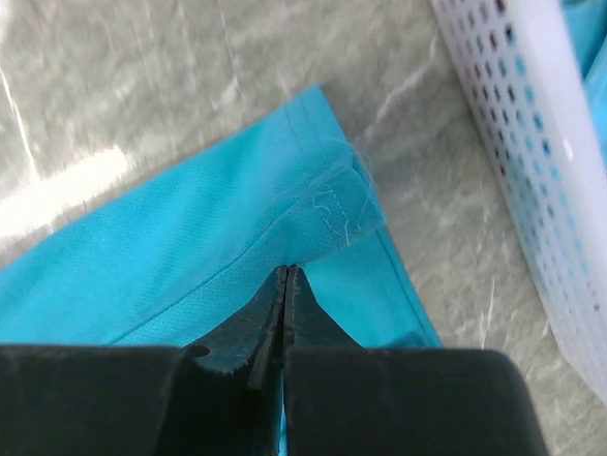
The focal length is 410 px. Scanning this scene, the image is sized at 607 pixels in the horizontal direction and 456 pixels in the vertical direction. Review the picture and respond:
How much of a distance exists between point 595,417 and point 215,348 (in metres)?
0.321

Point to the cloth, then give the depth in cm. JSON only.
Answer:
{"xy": [192, 251], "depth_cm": 18.7}

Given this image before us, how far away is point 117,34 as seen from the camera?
18.0 cm

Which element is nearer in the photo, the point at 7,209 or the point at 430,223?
the point at 7,209

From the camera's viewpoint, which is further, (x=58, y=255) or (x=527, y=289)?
(x=527, y=289)

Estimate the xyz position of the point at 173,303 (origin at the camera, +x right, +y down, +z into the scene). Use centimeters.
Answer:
(-5.8, 3.4, 18.1)

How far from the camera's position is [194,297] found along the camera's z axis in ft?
0.583

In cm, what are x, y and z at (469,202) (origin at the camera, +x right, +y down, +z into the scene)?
(9.4, -1.5, 23.0)

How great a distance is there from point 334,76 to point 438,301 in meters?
0.140

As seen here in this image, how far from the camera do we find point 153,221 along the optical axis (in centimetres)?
19.0

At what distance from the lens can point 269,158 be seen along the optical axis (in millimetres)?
183

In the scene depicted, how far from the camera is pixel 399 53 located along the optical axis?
206mm

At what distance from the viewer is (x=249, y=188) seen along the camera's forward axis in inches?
7.25

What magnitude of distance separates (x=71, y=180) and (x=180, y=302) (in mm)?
78

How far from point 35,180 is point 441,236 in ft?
0.683

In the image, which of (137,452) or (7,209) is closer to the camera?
(137,452)

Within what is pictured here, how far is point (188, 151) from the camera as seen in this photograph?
196mm

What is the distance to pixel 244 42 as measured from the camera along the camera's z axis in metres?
0.191
